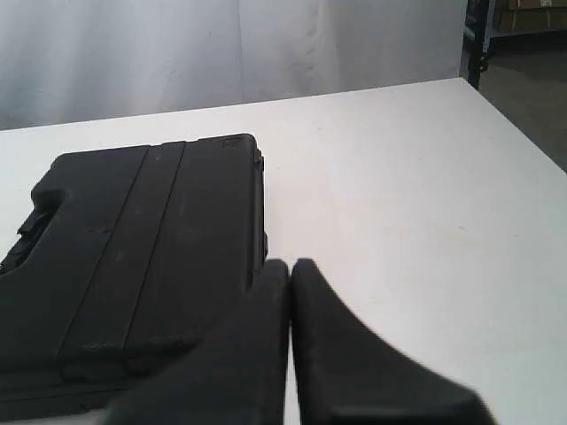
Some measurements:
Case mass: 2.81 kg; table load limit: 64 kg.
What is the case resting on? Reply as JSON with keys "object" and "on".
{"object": "case", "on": "white table"}
Depth ordering question: the spot at pixel column 242, row 247 in front of the spot at pixel column 562, row 213 relative to the camera?
yes
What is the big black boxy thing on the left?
It is a black hard case.
From where this photo was taken, how far away is the spot at pixel column 19, row 138? [inches]
26.0 in
From the viewpoint of this shot, is the spot at pixel column 314, row 60 under 59 in away?
yes
Tell which is farther away: the case @ column 133, row 257 or the spot at pixel column 189, row 317.
the case @ column 133, row 257
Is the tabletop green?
No, it's white.
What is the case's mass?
2.81 kg
